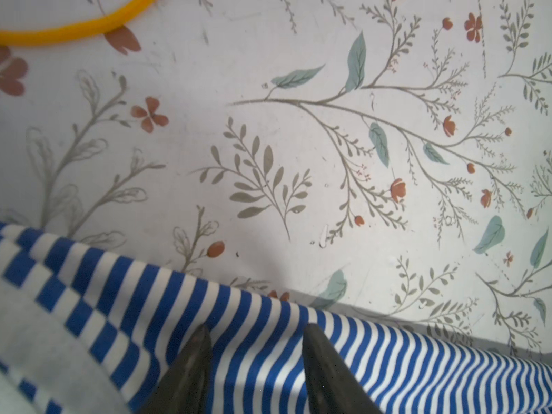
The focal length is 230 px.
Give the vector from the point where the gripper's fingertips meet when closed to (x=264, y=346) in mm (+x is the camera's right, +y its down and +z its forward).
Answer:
(2, 6, 6)

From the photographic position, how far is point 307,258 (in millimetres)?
114

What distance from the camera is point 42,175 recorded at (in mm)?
74

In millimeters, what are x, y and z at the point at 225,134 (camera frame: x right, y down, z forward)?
(-22, -29, 96)

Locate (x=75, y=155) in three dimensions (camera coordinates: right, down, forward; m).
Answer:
(-0.071, -0.017, 0.077)

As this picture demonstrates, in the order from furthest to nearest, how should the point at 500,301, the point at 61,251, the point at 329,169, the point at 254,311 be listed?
the point at 500,301 > the point at 329,169 > the point at 254,311 > the point at 61,251

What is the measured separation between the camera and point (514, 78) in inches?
6.67

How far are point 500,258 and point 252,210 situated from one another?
7.22 inches

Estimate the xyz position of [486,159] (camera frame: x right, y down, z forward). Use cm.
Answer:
(13.8, -2.9, 16.2)

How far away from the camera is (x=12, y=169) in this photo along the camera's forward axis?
0.231 ft

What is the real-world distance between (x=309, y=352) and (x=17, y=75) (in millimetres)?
133

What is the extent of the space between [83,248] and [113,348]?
0.035 meters

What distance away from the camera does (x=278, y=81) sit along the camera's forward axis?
10.4 centimetres

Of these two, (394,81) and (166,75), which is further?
(394,81)

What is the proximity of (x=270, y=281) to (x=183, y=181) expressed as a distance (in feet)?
0.186

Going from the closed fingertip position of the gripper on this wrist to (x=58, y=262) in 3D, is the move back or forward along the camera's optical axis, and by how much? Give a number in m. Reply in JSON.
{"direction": "back", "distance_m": 0.021}

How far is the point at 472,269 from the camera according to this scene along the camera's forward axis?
162 mm

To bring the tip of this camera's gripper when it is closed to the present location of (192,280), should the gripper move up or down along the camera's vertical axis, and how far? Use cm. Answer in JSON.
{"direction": "up", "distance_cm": 2.4}

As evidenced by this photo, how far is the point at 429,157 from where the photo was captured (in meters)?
0.142

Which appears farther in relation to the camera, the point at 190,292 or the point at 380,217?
the point at 380,217

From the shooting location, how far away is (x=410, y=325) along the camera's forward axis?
0.469 feet

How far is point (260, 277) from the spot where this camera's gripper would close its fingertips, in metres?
0.023

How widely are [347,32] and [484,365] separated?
0.674 feet

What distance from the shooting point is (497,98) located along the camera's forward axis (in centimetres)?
16.3

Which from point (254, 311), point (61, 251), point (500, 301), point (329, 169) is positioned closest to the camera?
point (61, 251)

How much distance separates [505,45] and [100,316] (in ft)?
0.874
